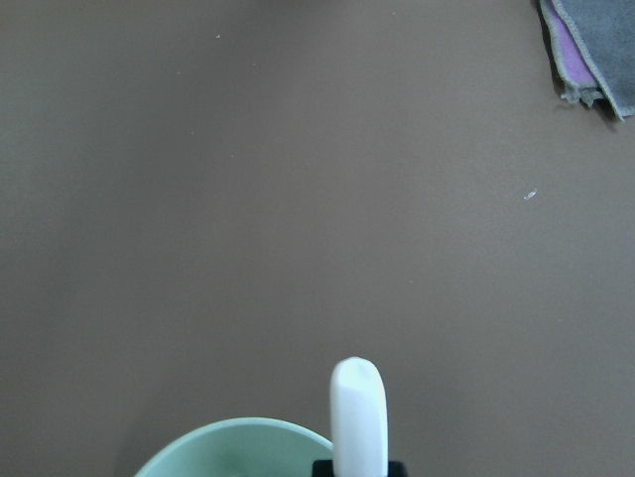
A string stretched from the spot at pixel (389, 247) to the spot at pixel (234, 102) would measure 16.0 centimetres.
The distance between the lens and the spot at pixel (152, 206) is 31.4 centimetres.
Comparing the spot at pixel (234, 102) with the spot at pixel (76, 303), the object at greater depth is the spot at pixel (234, 102).
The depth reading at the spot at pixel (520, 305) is 26.8 centimetres.
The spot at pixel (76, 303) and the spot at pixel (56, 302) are 1.4 centimetres apart.
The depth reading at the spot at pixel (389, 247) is 28.9 centimetres.
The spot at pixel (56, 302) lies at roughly 29.3 centimetres from the camera.
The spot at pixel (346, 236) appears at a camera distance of 29.4 centimetres.
